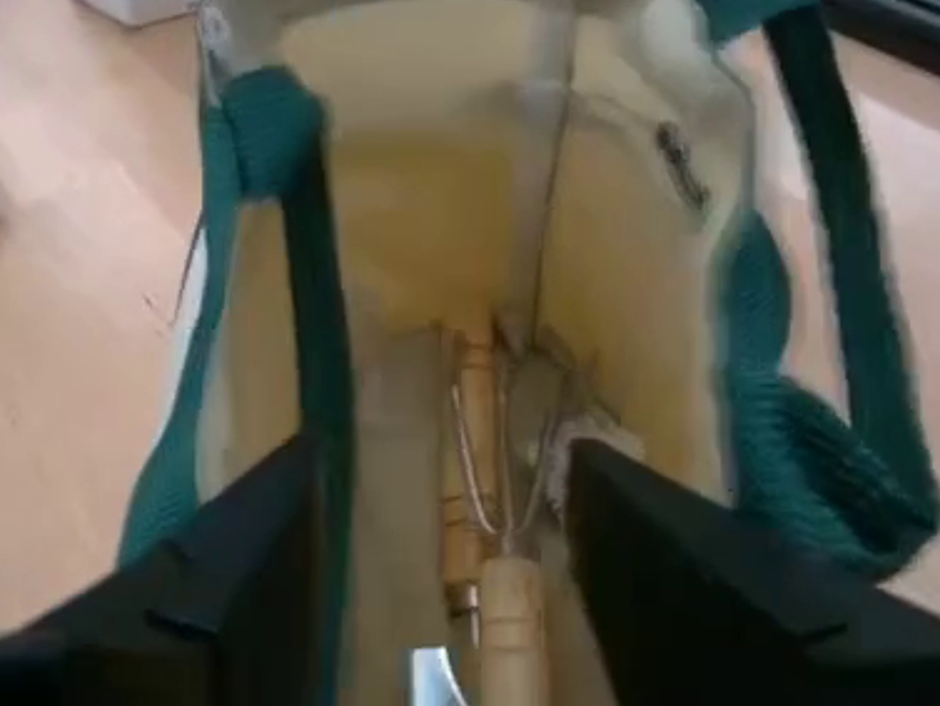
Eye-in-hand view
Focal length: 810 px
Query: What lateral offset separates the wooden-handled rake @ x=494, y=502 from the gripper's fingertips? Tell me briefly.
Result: To be in line with the wooden-handled rake @ x=494, y=502, the fingertips should slide 0.02m right.
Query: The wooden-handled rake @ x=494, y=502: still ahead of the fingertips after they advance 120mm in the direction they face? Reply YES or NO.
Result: NO.
